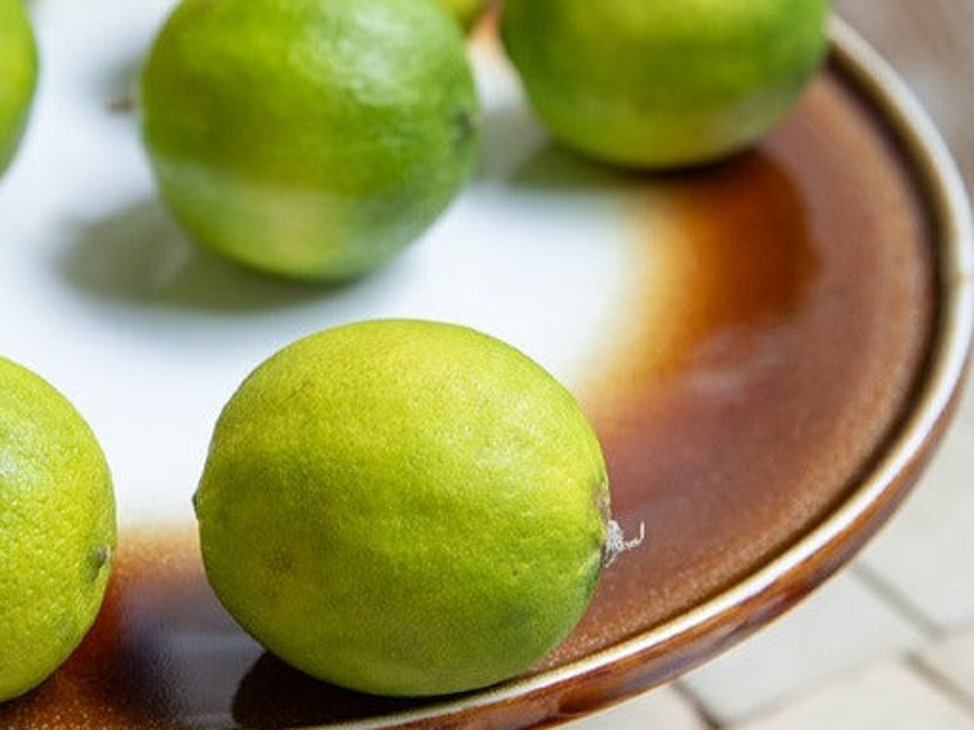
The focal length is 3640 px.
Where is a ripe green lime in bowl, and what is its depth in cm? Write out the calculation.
Pixel: (405, 509)
Opposite edges: (199, 477), (618, 538)
Size in the image = sqrt((618 - 199)^2 + (538 - 477)^2) = 423 px
Physical size: about 6.3 cm
Distance from the camera = focal length * physical size / size in the image = 3640 * 6.3 / 423 = 54.2 cm
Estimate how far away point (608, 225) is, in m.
0.65
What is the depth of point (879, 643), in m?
0.71
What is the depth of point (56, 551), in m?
0.54
